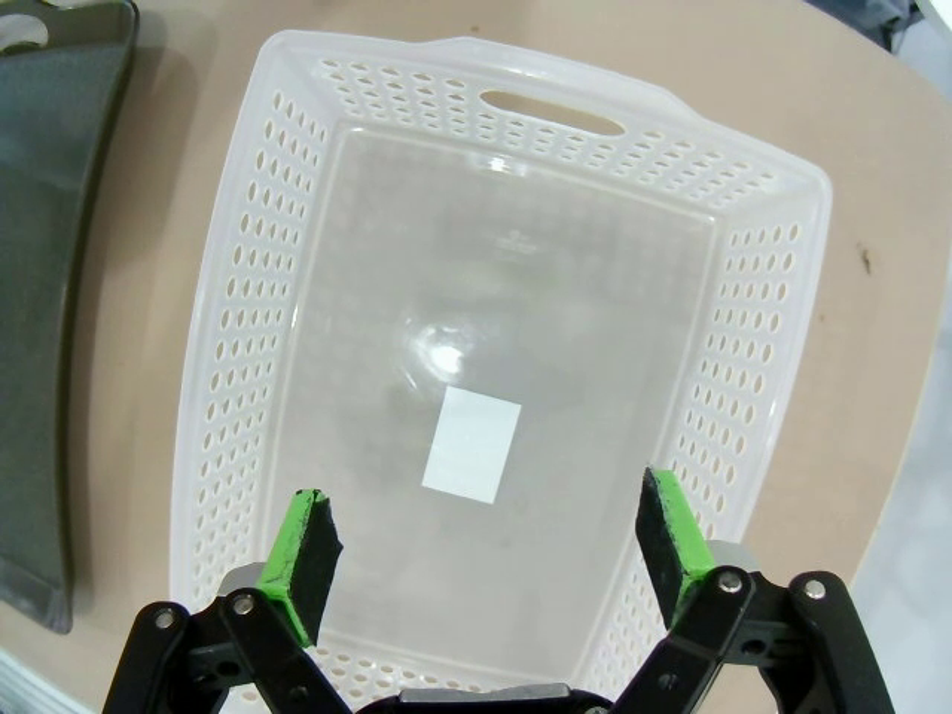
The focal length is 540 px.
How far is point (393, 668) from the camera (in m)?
0.272
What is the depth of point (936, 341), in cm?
24.5
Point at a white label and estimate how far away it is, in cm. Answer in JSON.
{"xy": [472, 445], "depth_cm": 25.4}
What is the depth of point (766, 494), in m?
0.258
